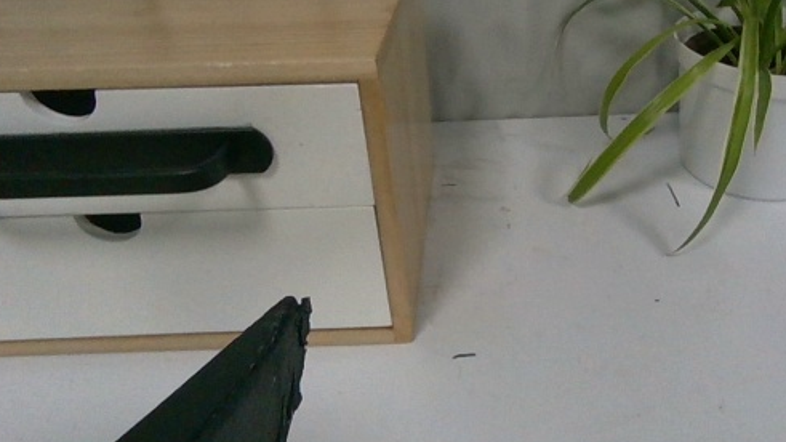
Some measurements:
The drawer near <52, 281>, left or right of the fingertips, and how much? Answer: Left 11.2 inches
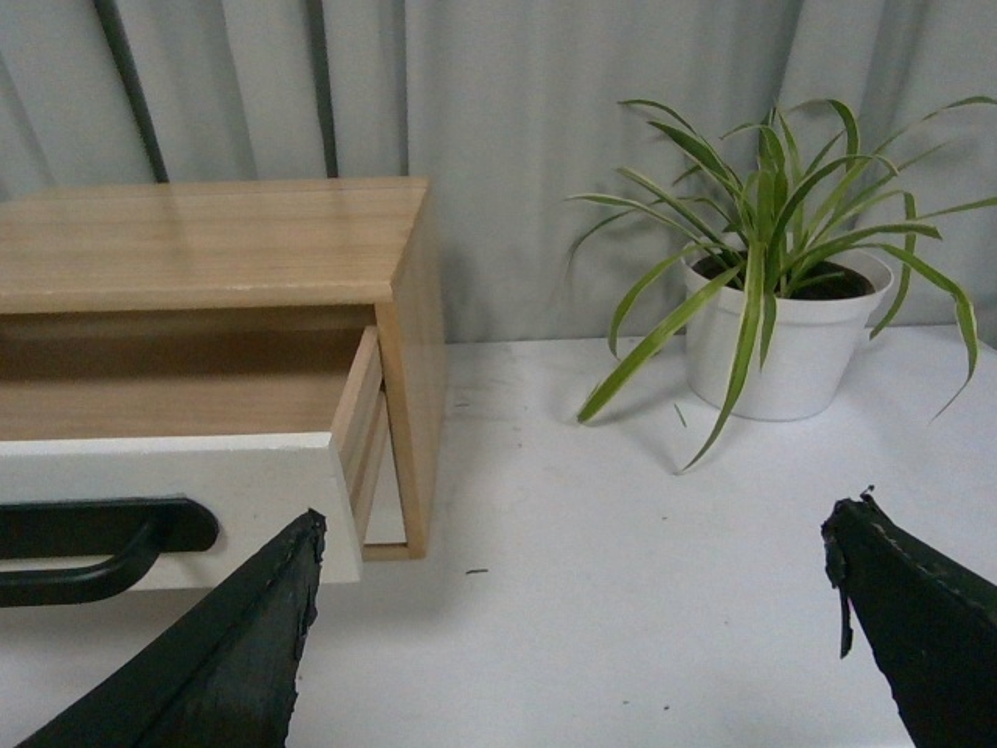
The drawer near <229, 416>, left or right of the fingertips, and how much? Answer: Left 6.7 inches
